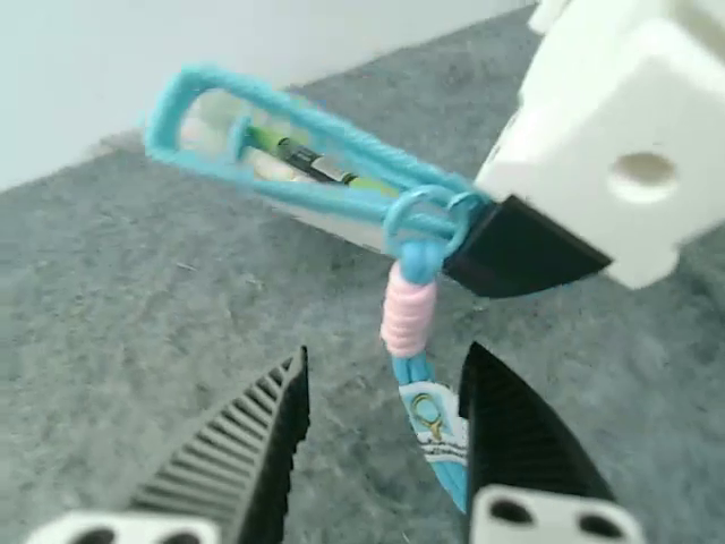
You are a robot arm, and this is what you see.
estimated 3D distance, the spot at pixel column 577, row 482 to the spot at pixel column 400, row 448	13.8 cm
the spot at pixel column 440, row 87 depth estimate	39.3 cm
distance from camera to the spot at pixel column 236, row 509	7.7 cm
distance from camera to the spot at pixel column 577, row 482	8.2 cm
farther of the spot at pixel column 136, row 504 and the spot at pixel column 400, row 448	the spot at pixel column 400, row 448
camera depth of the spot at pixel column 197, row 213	33.3 cm
